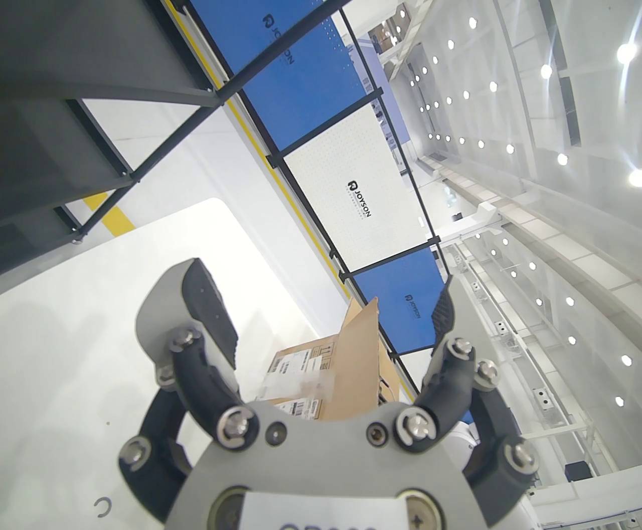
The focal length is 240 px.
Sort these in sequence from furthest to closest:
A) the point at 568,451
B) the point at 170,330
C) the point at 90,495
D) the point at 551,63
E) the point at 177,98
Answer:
the point at 568,451
the point at 551,63
the point at 177,98
the point at 90,495
the point at 170,330

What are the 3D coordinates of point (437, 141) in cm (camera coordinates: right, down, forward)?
(281.2, -314.6, 596.7)

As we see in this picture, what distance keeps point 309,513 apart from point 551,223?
621.8 centimetres

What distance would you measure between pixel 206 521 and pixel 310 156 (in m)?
2.563

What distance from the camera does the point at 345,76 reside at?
1.949 m

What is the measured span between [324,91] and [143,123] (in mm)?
1467

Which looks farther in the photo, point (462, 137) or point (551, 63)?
point (462, 137)

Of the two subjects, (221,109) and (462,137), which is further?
(462,137)

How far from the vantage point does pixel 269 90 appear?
2096 mm

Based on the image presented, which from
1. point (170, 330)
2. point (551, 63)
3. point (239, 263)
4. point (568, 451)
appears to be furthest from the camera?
point (568, 451)

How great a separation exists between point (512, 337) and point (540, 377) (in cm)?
93.7

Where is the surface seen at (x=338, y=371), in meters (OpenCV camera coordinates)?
(0.019, 0.162, 0.366)

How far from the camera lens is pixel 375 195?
2.456 m

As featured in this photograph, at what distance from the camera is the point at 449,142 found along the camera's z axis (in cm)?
595.1

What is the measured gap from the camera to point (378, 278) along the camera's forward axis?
299.3cm

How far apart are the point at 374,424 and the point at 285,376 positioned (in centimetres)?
41.3

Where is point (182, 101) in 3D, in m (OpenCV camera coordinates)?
(-0.265, -0.302, 0.421)

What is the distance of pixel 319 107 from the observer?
2105mm

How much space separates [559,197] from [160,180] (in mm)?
5838

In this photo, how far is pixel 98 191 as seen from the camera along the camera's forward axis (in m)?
0.541

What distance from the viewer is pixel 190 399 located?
0.218ft

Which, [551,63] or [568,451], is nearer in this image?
[551,63]

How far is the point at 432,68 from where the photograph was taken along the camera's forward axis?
533.5cm
